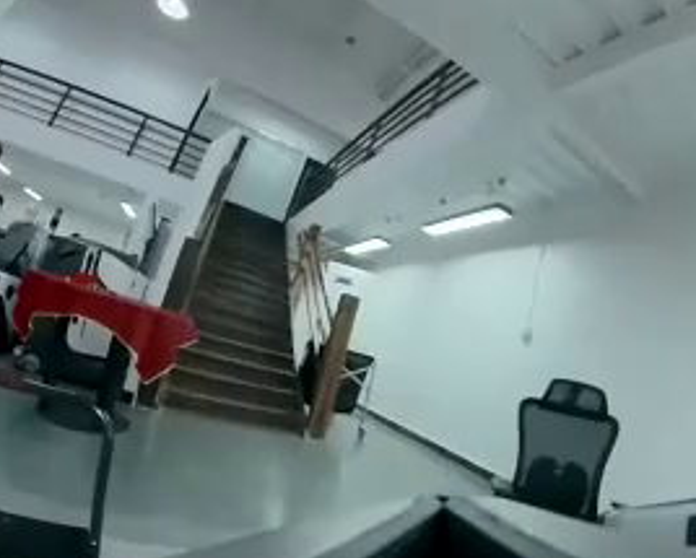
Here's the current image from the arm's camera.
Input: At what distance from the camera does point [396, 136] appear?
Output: Looking through the camera, point [396, 136] is about 4.24 m away.
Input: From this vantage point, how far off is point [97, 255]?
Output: The distance between the lens and point [97, 255] is 2.91 m.
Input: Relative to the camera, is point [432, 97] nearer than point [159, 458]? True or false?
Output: False.
